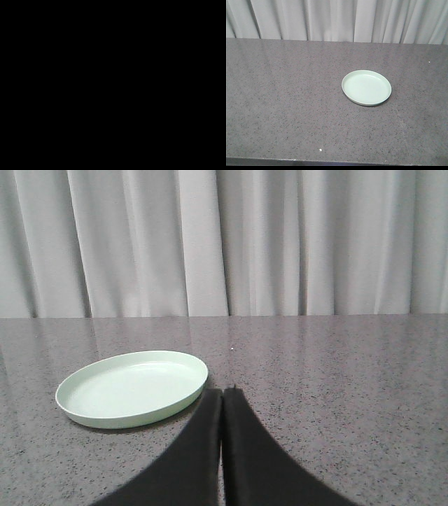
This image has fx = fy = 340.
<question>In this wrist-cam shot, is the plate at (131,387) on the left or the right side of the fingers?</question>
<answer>left</answer>
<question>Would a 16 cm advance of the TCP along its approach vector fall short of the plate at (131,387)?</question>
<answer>yes</answer>
